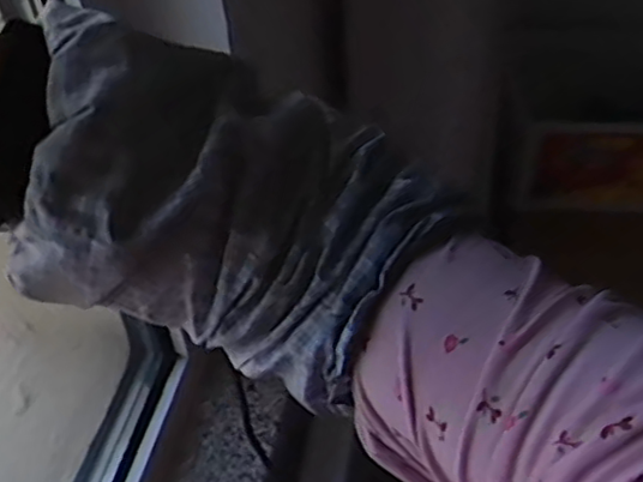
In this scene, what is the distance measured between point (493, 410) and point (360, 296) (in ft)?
0.230

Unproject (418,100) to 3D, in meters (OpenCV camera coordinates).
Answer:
(0.131, -0.191, 1.038)

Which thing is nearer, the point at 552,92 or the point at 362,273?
the point at 362,273

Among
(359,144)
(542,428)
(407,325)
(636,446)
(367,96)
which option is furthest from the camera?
(367,96)

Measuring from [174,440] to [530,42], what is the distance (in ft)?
2.463

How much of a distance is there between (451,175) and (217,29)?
2.127 ft

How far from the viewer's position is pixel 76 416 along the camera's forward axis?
0.749 m

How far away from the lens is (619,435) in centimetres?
23.4

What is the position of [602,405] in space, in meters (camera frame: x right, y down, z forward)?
(0.091, 0.053, 0.245)

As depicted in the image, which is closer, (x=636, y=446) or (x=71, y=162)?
(x=636, y=446)

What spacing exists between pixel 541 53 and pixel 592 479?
0.948 metres

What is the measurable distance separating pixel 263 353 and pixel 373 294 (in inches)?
2.58

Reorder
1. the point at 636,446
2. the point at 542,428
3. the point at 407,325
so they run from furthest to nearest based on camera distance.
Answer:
1. the point at 407,325
2. the point at 542,428
3. the point at 636,446

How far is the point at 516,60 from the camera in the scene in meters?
1.111

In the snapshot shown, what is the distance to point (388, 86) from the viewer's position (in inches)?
40.64

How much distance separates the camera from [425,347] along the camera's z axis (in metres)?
0.288

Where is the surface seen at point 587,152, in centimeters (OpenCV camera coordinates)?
(35.8, -11.9, 102.3)

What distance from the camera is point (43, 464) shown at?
72.4cm

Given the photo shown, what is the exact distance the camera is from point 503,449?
0.862 ft

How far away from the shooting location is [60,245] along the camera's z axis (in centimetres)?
26.5

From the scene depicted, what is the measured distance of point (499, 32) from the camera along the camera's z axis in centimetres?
108.3

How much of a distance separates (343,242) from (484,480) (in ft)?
0.342
